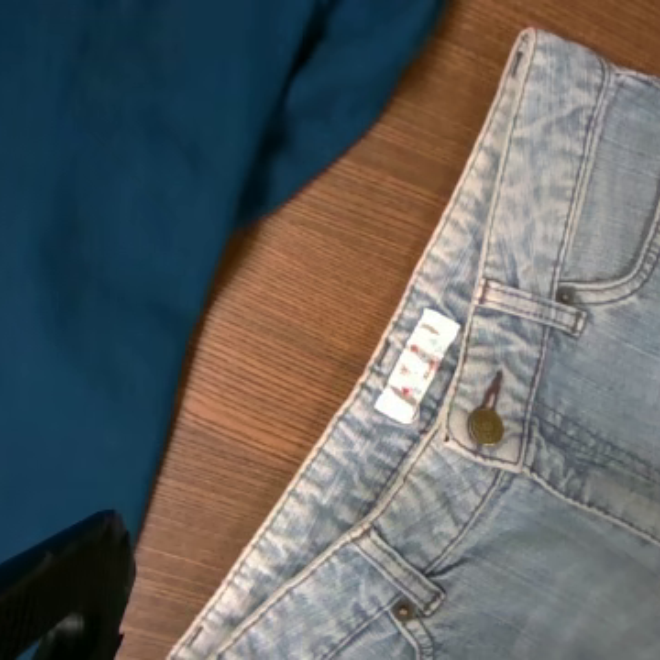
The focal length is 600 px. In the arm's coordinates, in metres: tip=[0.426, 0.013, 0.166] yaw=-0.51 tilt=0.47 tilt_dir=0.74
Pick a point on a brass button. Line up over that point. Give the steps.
Brass button: pixel (486, 428)
Where the gripper would land: (355, 403)
Offset right in the picture ≈ 0.061 m
Offset up in the picture ≈ -0.012 m
Picture right, in the arm's axes = (cos(yaw), sin(yaw)) = (cos(-0.51), sin(-0.51)) = (0.873, -0.488)
Picture up, in the arm's axes = (-sin(yaw), cos(yaw)) = (0.488, 0.873)
Move = offset right · picture right + offset up · picture up = 0.061 · (0.873, -0.488) + (-0.012) · (0.488, 0.873) = (0.047, -0.040) m
Target = tip + move = (0.426, 0.013) + (0.047, -0.040) = (0.473, -0.027) m
Length of the move = √(0.047² + (-0.040)²) = 0.062 m
Lined up before the move (within 0.02 m)? 0.062 ≥ 0.02, so no
